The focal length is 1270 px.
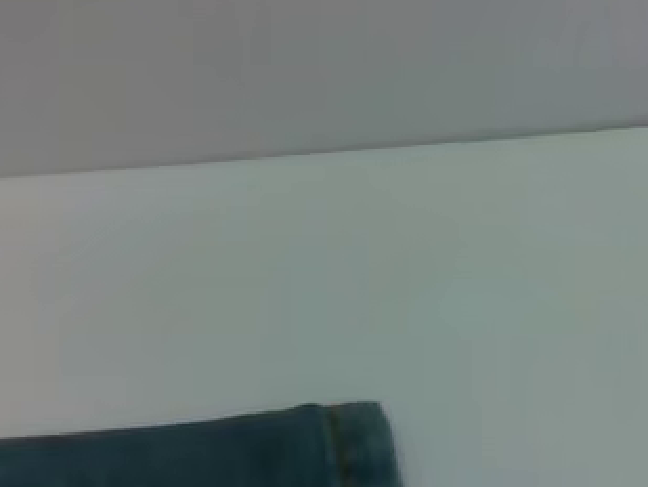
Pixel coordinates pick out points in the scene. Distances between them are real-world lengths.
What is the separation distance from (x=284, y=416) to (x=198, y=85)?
11.6 cm

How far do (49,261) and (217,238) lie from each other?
0.175ft

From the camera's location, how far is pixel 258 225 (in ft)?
1.41

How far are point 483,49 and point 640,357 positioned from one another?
113 mm

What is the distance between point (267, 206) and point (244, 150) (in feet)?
0.08

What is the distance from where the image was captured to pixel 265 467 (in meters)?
0.36

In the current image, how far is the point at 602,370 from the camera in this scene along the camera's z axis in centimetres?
37.1

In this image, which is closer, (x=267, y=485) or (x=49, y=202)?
(x=267, y=485)

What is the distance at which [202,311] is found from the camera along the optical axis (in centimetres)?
40.3

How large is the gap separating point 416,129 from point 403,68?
3.2cm

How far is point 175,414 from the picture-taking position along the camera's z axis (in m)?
0.38

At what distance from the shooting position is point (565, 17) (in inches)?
15.74

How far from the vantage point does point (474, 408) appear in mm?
365

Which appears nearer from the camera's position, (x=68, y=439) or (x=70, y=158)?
(x=68, y=439)

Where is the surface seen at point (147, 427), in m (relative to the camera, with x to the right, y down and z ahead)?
(-0.050, 0.053, 0.372)

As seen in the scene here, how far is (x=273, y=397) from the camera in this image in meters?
0.38

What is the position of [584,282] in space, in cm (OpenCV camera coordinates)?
(8.2, 1.2, 39.7)

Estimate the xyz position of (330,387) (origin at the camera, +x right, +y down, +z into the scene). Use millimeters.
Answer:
(2, 43, 376)

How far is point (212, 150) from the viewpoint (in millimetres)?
448

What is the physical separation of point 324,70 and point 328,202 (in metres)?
0.05

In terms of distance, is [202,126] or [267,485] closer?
[267,485]
